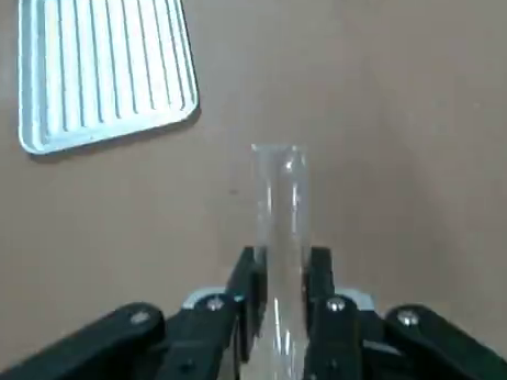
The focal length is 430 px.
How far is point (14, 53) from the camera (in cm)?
51.7
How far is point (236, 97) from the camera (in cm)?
50.0
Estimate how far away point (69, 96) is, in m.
0.49
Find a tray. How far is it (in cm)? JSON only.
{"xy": [108, 52], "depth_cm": 51.8}
